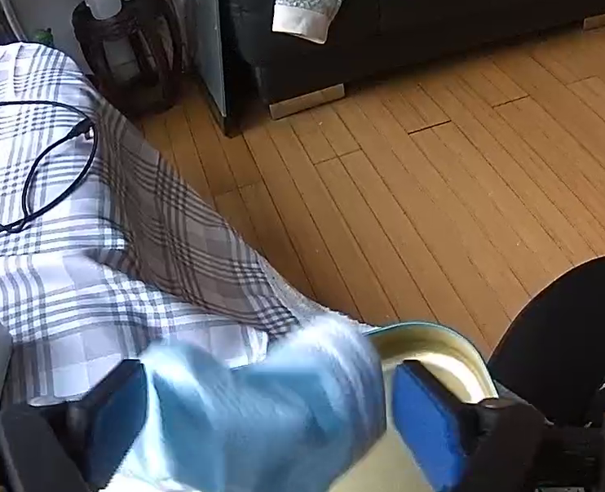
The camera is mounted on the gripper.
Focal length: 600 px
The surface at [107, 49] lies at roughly 115.7cm from the camera.
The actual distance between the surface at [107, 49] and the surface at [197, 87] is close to 23.0cm.
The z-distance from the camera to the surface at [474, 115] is 111.6cm.
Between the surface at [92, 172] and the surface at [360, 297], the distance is 46.8cm.
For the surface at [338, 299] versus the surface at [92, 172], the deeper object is the surface at [338, 299].
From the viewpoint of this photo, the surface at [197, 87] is 130.9cm away.
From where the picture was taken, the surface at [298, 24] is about 95.5cm away.
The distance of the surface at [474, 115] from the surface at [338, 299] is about 48.6cm.
